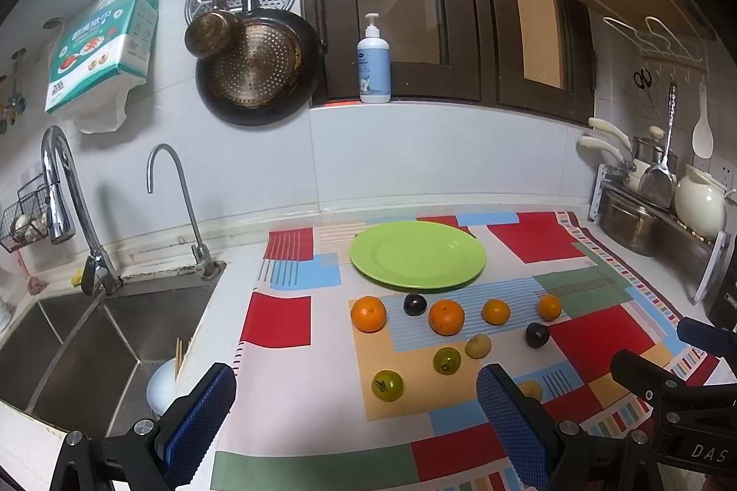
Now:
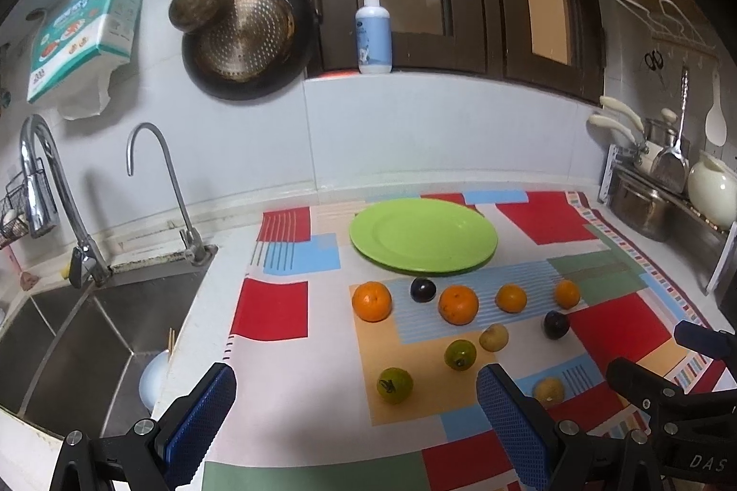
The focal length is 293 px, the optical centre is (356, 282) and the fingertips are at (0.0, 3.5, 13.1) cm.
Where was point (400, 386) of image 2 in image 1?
[392, 387]
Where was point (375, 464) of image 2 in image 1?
[369, 454]
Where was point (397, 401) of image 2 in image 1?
[389, 399]
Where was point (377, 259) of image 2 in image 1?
[374, 277]
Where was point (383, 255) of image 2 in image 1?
[379, 273]
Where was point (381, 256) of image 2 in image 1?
[377, 273]
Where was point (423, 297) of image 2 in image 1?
[415, 310]
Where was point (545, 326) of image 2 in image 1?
[527, 336]
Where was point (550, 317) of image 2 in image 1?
[532, 328]
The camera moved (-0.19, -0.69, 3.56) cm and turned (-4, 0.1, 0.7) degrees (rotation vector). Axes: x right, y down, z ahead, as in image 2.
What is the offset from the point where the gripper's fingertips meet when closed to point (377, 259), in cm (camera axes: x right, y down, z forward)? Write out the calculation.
Same point in image 1: (374, 277)
Lens distortion: small
Corrected for the turn = (374, 277) rotated by (4, -0.1, -0.7) degrees = (373, 256)
Disparity in x = 373 - 377 = -4 px, too small to triangulate
Depth ~ 35.4 cm
Right of the camera = (x - centre x) * depth / focal length = (377 - 356) * 35.4 / 293 = 2.5 cm
Down from the camera = (y - centre y) * depth / focal length = (259 - 282) * 35.4 / 293 = -2.8 cm
Offset = (right, down, depth) - fingertips = (2.5, -2.8, 35.4) - (0.0, 3.5, 13.1) = (2.5, -6.3, 22.3) cm
Between the fingers? no
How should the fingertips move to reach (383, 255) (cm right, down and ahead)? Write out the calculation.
Same point in image 1: (379, 273)
Lens distortion: small
Corrected for the turn = (379, 273) rotated by (4, -0.1, -0.7) degrees = (378, 252)
Disparity in x = 378 - 383 = -5 px, too small to triangulate
Depth ~ 36.5 cm
Right of the camera = (x - centre x) * depth / focal length = (383 - 356) * 36.5 / 293 = 3.4 cm
Down from the camera = (y - centre y) * depth / focal length = (255 - 282) * 36.5 / 293 = -3.4 cm
Offset = (right, down, depth) - fingertips = (3.4, -3.4, 36.5) - (0.0, 3.5, 13.1) = (3.4, -6.9, 23.4) cm
Between the fingers? no
